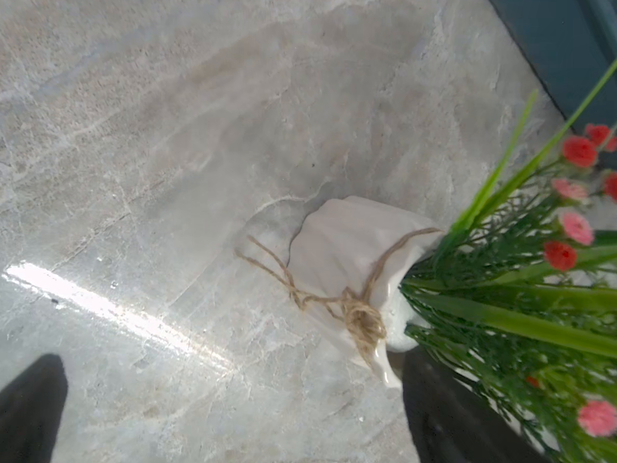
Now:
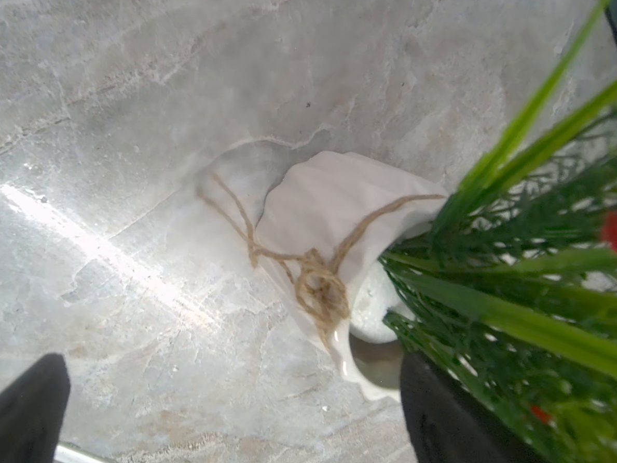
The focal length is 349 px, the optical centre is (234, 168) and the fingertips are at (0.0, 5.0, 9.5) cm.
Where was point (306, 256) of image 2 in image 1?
[343, 294]
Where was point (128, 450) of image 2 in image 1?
out of view
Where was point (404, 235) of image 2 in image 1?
[413, 265]
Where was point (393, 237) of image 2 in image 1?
[406, 269]
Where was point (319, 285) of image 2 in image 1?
[357, 315]
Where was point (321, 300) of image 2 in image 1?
[361, 326]
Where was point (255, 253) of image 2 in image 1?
[303, 300]
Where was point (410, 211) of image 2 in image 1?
[415, 246]
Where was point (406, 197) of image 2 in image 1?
[408, 234]
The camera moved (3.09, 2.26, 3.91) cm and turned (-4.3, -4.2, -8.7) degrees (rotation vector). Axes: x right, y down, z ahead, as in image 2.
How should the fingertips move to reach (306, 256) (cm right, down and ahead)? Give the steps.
In image 1: (343, 294)
Lens distortion: small
With the camera's turn undone = (343, 294) rotated by (4.3, 4.2, 8.7) degrees = (350, 285)
Disparity in x = 350 - 306 = 44 px
Pixels from centre = 350 - 234 = 116 px
Depth = (focal length × move right - pixels from centre × move ahead) / disparity = (349 × 3.09 - 116 × 3.91) / 44 = (1078.41 - 453.56) / 44 = 624.85 / 44 = 14.2 cm
Right of the camera ≈ 2.9 cm
Down from the camera ≈ 3.3 cm
From the fingertips = (right, down, depth) - fingertips = (2.9, 3.3, 14.2) - (0.0, 5.0, 9.5) = (2.9, -1.7, 4.7) cm
Between the fingers? no
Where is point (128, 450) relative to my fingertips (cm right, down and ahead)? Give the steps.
In image 1: out of view, so can't triangulate
Depth ≈ 21.6 cm
Right of the camera ≈ -6.5 cm
Down from the camera ≈ 16.3 cm
From the fingertips = (right, down, depth) - fingertips = (-6.5, 16.3, 21.6) - (0.0, 5.0, 9.5) = (-6.5, 11.3, 12.1) cm
Between the fingers? no
